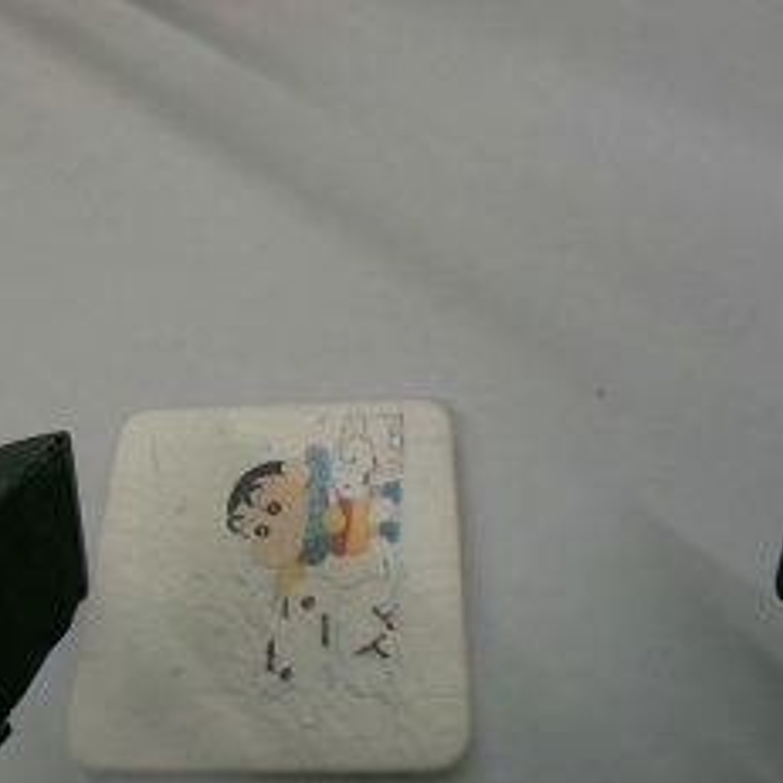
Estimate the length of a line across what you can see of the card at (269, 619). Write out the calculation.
Actual size ≈ 5.7 cm
Edge pixels: (269, 408), (269, 771)
Apparent size = 771 - 408 = 363 px
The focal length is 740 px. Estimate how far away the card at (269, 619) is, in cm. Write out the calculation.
Distance from the camera = focal length * actual size / apparent size = 740 * 5.7 / 363 = 11.6 cm
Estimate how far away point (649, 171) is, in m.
0.156
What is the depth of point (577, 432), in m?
0.128
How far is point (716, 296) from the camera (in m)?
0.139
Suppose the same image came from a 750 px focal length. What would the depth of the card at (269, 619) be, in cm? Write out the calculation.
Distance from the camera = focal length * actual size / apparent size = 750 * 5.7 / 363 = 11.8 cm
